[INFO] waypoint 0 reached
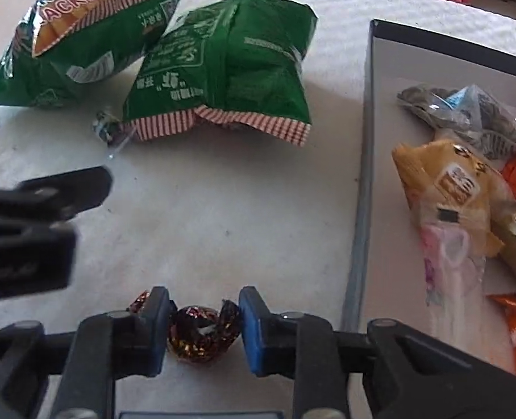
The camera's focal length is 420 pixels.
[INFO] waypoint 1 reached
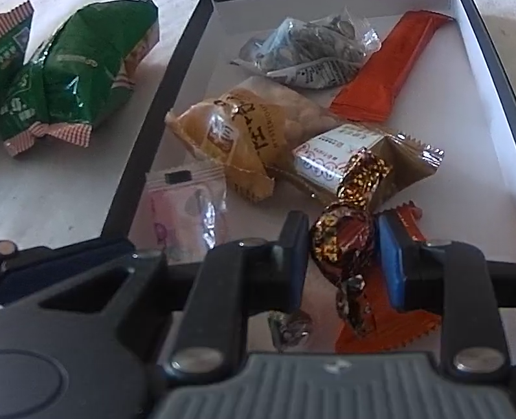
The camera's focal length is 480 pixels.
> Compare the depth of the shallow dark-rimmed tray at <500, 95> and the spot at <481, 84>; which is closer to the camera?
the shallow dark-rimmed tray at <500, 95>
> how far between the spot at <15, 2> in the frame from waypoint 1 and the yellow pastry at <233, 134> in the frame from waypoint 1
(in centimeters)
about 50.7 cm
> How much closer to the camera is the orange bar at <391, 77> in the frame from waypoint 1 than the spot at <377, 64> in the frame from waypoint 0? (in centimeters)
4.6 cm
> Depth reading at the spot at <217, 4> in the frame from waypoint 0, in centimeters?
about 24.7 cm
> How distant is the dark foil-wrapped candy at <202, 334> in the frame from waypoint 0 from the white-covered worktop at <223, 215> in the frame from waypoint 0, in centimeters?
about 8.7 cm
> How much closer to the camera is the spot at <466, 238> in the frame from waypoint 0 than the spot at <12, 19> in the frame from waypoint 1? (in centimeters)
13.1 cm
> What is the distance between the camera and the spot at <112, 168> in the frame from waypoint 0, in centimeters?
about 22.7 cm
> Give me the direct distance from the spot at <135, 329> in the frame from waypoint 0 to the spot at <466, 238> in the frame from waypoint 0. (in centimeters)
about 13.5 cm
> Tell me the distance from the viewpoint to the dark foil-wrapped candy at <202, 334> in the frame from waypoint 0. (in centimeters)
about 13.1 cm
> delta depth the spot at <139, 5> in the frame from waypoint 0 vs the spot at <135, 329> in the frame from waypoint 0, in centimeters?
about 12.6 cm
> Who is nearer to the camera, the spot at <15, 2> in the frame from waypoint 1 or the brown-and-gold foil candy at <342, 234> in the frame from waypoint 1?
the brown-and-gold foil candy at <342, 234> in the frame from waypoint 1
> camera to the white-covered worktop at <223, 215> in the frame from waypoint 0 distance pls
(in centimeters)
about 21.0 cm
